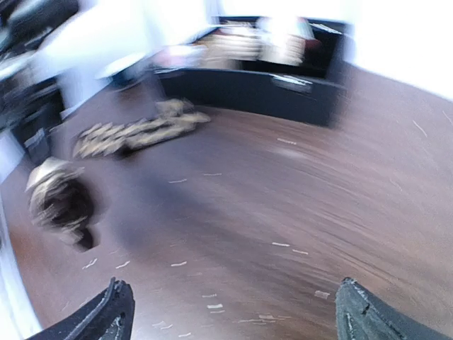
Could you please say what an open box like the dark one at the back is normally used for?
Holding or storing items.
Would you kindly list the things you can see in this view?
A brown wooden surface, a dark open box with items inside, blurry brown-and-black objects, small pale marks, and gripper tips.
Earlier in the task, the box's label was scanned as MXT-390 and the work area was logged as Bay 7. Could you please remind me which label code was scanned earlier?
MXT-390
Operator question: how far should I jog the arm left/right and up/down to center on the spot seen at (60, 202)? Measure in inches. Round it.
left 4 inches, then up 1 inch
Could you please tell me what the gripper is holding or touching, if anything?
The gripper doesn't appear to be holding or touching anything.
